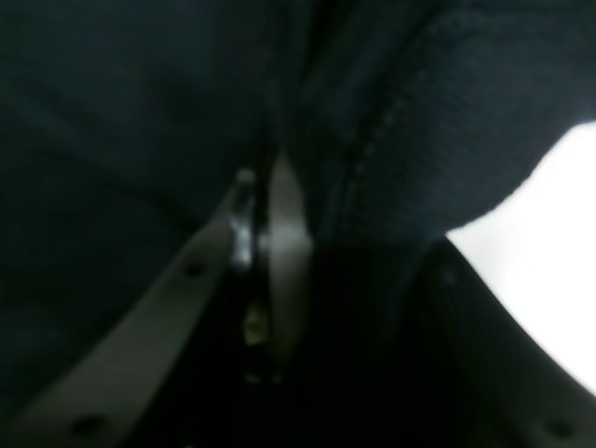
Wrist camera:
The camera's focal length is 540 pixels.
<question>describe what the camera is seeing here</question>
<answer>A blurry close-up of dark stitched fabric around what look like grey gripper jaws, with a bright white area at the right.</answer>
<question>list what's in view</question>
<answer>Dark fabric, parts that look like grey gripper fingers, and a bright white patch.</answer>
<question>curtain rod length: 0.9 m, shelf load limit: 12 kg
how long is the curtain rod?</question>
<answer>0.9 m</answer>
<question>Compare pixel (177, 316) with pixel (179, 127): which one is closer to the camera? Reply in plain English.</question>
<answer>Pretty sure it's pixel (177, 316).</answer>
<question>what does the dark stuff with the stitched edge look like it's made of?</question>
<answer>Fabric</answer>
